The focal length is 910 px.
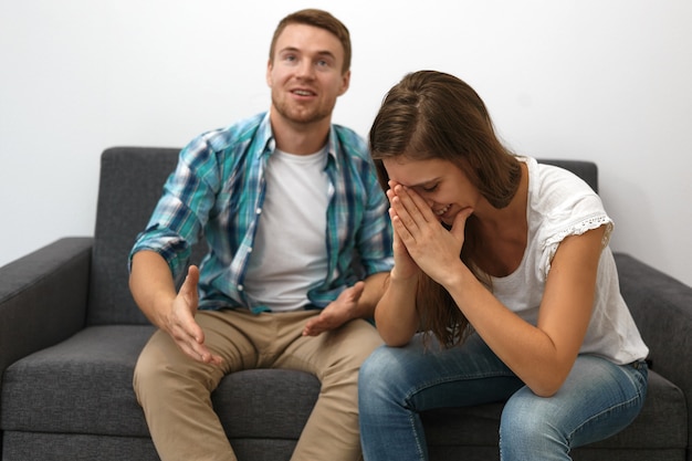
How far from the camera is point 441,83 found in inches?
62.3

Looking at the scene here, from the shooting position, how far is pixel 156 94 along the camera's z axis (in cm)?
272

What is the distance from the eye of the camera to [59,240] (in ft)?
8.70

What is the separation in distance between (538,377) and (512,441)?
0.39 feet

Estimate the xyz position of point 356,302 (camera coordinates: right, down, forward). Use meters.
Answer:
(0.02, 0.16, 2.07)

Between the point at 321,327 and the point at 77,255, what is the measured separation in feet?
2.69

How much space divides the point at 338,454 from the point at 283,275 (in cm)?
55

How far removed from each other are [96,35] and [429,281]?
1479 mm

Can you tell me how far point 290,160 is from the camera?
7.53ft

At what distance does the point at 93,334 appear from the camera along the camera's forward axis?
2.37 meters

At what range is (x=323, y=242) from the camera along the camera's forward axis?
2.27 metres

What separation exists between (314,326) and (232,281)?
11.6 inches

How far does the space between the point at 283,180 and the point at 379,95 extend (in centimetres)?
57

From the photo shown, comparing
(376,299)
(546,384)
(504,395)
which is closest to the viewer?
(546,384)

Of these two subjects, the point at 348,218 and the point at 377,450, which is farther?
the point at 348,218

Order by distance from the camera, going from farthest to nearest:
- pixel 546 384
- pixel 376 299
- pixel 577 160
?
pixel 577 160 > pixel 376 299 > pixel 546 384

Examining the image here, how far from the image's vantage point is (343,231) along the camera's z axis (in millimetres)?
2268

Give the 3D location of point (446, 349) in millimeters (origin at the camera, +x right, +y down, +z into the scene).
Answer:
(200, 239, 1822)

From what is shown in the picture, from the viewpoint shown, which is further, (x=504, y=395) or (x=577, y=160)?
(x=577, y=160)

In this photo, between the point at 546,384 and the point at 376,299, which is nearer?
the point at 546,384

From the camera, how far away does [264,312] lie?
2230mm

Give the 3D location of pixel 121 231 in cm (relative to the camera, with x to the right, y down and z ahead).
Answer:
(-63, 0, 253)

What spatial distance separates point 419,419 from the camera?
5.86ft
